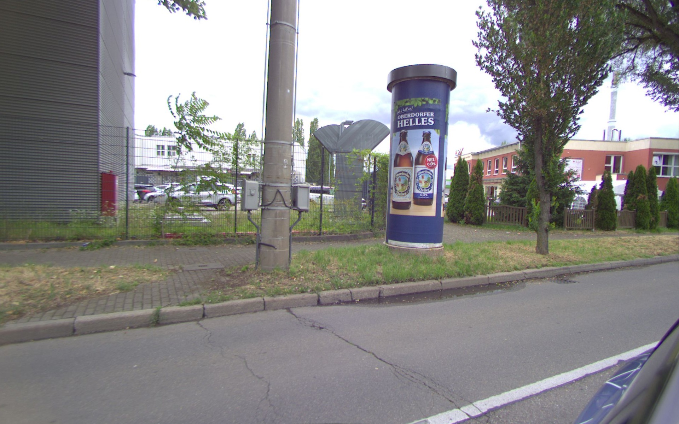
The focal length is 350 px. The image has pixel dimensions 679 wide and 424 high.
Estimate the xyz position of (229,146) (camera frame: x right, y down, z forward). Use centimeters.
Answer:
(-274, -153, 910)

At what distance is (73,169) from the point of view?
10008mm

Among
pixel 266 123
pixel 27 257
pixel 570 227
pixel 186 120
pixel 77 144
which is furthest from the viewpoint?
pixel 570 227

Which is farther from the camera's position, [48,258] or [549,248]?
[549,248]

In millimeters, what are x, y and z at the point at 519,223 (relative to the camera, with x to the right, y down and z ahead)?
(8966, 746, 17025)

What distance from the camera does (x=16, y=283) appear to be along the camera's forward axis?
4.62 metres

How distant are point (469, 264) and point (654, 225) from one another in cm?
1940

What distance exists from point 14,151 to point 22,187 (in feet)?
3.01

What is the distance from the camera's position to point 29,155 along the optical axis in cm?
958

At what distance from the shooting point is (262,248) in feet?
20.6

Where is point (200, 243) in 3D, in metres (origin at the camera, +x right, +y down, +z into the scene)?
(-3.32, 0.86, 8.70)

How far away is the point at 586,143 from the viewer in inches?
1275

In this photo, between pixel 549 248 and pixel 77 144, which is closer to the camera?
pixel 549 248

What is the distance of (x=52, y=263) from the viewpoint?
594cm

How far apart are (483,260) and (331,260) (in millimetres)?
3461

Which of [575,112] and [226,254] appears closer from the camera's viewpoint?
[226,254]

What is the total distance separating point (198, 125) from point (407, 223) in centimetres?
573

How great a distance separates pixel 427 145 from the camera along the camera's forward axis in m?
7.79

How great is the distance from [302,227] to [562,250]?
7407mm

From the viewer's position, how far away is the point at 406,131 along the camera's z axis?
25.9 feet

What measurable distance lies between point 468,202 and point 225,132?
43.8 ft

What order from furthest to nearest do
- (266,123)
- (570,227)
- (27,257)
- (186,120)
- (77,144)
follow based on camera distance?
(570,227)
(77,144)
(186,120)
(27,257)
(266,123)

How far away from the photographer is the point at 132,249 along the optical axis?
7769 millimetres
